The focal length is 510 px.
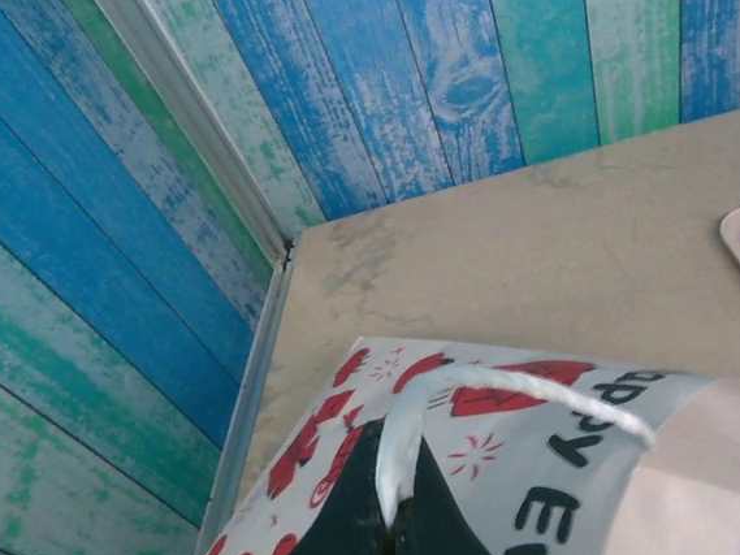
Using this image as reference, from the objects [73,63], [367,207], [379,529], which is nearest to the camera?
[379,529]

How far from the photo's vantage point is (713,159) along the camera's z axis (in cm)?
52.4

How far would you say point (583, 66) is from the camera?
56.9 cm

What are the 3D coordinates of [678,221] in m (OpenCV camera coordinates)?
(0.302, -0.055, 0.483)

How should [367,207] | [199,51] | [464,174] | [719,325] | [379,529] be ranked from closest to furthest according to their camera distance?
[379,529] → [719,325] → [199,51] → [464,174] → [367,207]

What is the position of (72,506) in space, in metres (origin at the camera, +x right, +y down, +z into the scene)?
(-0.216, 0.166, 0.375)

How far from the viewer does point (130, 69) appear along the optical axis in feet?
1.79

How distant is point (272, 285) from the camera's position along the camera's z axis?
2.352 feet

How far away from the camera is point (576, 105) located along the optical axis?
1.969 ft

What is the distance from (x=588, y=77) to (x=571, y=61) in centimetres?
2.9

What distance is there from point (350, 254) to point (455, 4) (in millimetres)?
310

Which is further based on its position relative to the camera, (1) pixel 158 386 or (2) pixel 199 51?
(2) pixel 199 51

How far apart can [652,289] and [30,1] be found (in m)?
0.60

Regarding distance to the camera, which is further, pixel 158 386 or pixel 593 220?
pixel 593 220

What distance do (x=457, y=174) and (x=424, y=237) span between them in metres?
0.12

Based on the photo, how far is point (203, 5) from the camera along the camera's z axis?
21.86 inches

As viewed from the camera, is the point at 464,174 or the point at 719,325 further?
the point at 464,174

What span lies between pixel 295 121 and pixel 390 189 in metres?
0.15

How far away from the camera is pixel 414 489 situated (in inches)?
2.65

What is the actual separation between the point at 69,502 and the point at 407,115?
51.6cm

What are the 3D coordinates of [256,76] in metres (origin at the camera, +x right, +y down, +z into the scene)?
(-0.135, -0.241, 0.606)

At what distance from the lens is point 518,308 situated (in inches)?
19.02

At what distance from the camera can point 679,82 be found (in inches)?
22.43
